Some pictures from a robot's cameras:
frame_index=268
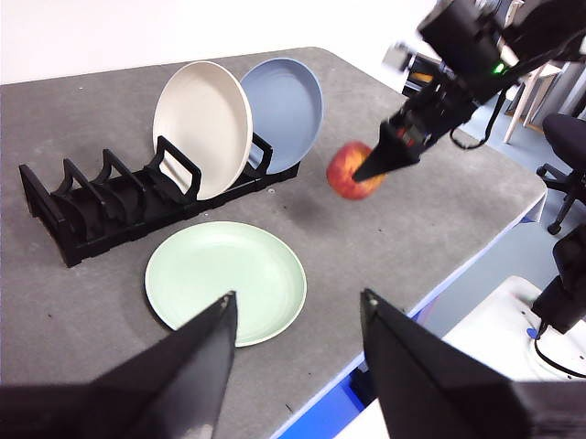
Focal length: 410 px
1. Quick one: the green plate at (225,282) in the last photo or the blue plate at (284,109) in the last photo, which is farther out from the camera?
blue plate
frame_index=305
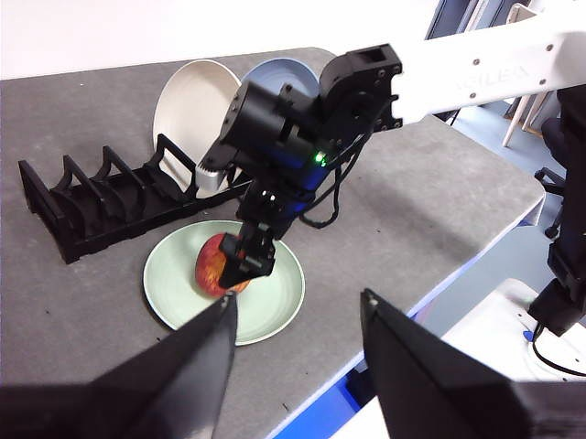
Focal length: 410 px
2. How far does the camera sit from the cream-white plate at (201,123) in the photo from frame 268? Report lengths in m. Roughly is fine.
0.65
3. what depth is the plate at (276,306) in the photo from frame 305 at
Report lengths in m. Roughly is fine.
0.53
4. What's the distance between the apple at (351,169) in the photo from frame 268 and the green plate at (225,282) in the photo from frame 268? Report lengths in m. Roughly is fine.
0.22
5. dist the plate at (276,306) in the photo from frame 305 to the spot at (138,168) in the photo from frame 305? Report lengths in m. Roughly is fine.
0.31
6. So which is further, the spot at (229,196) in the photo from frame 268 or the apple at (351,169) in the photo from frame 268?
spot at (229,196) in the photo from frame 268
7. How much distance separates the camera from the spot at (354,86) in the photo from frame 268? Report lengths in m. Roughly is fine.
1.13
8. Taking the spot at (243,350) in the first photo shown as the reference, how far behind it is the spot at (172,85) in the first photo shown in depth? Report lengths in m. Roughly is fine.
0.16
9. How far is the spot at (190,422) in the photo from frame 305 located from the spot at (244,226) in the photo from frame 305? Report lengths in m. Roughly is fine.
0.34
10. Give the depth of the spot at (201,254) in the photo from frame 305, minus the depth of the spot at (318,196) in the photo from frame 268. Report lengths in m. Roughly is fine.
-0.24
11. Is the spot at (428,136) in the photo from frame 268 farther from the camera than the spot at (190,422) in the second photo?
yes
